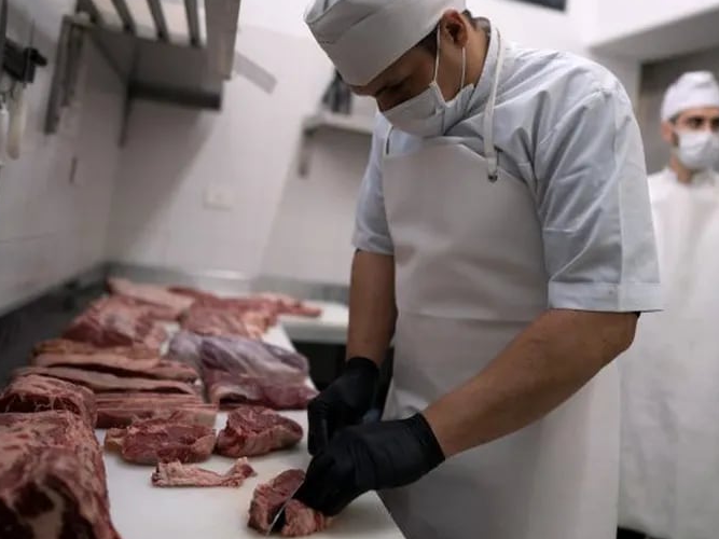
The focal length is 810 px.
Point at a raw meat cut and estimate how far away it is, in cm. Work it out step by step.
Pixel: (109, 379)
Edges: (16, 371), (197, 390)
Size in pixels = √((197 - 16)² + (390 - 371)²) = 182 px
Physical size ≈ 30.8 cm
Depth = focal length × physical size / size in pixels = 810 × 30.8 / 182 = 137.1 cm
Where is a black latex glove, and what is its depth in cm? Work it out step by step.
Pixel: (370, 461)
Edges: (294, 496), (433, 434)
Size in pixels = √((433 - 294)² + (496 - 434)²) = 152 px
Physical size ≈ 19.9 cm
Depth = focal length × physical size / size in pixels = 810 × 19.9 / 152 = 106.0 cm
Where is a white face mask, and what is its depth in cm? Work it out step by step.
Pixel: (429, 106)
Edges: (405, 132), (465, 49)
Size in pixels = √((465 - 405)² + (132 - 49)²) = 102 px
Physical size ≈ 16.3 cm
Depth = focal length × physical size / size in pixels = 810 × 16.3 / 102 = 129.4 cm
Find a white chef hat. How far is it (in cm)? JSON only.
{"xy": [379, 5], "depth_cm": 119.4}
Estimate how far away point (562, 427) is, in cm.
130.5
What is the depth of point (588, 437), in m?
1.326
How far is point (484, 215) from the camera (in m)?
1.287
